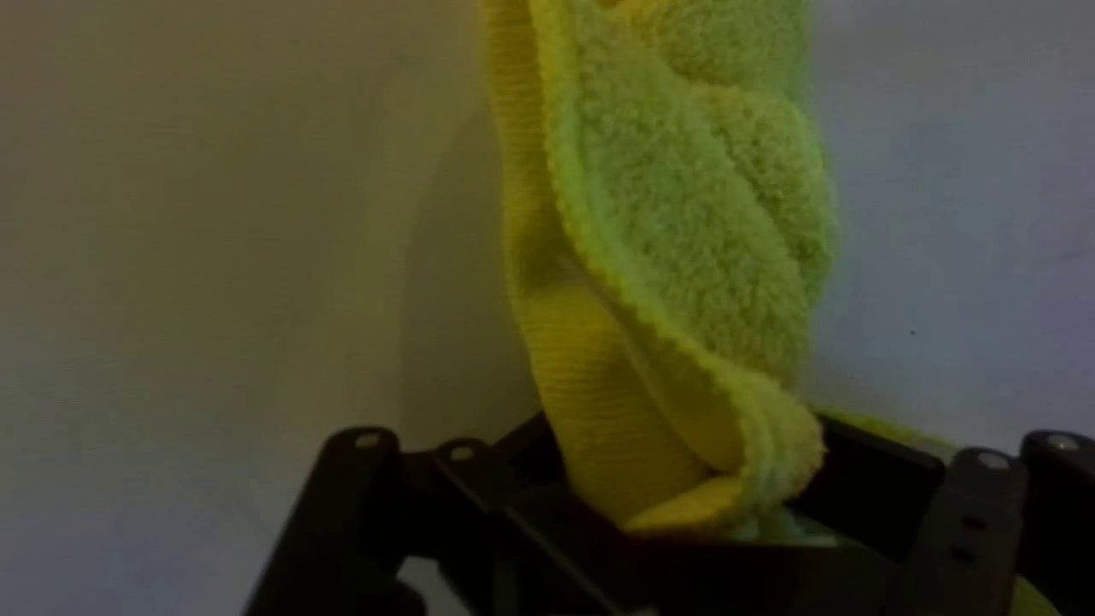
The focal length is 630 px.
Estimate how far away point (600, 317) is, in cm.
12.5
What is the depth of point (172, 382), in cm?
15.5
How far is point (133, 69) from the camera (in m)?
0.14
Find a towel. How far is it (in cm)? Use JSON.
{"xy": [684, 222], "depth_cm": 12.1}
